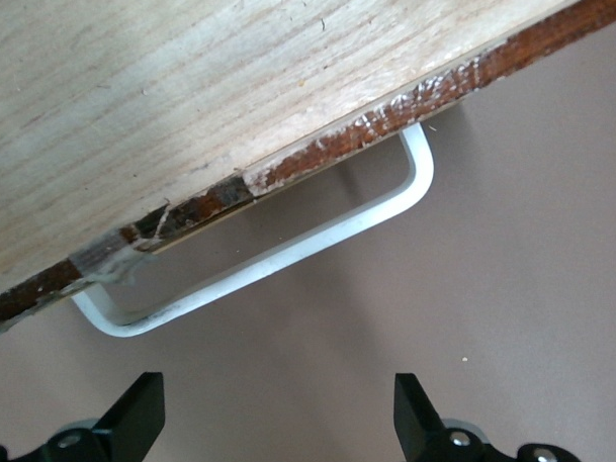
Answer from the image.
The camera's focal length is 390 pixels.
Operator: What's the distance from my viewpoint to the handle at 282,265?
Robot: Looks like 16.4 cm.
Operator: How far does the camera sit from the surface at 592,400?
Robot: 32.1 cm or so.
Operator: Based on this photo, what's the distance between the surface at 461,188 and the handle at 282,265?
Robot: It's about 18.7 cm.
Operator: what is distance between the surface at 477,16 and the surface at 97,95
Robot: My estimate is 17.3 cm.
Operator: From this vantage point, how far off is the surface at 415,212?
Robot: It's roughly 30.1 cm from the lens.
